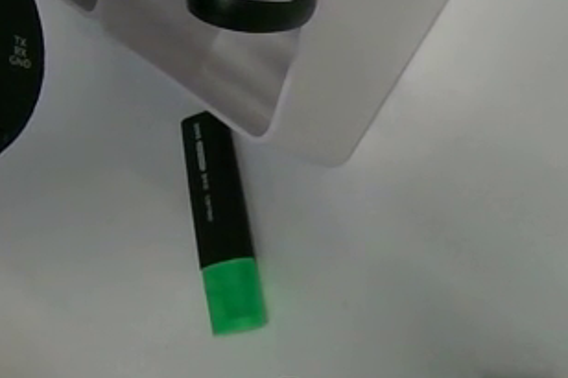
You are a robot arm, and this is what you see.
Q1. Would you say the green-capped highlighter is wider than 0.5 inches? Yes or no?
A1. yes

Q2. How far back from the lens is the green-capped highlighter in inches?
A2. 12.9 inches

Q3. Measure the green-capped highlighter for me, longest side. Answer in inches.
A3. 4.0 inches

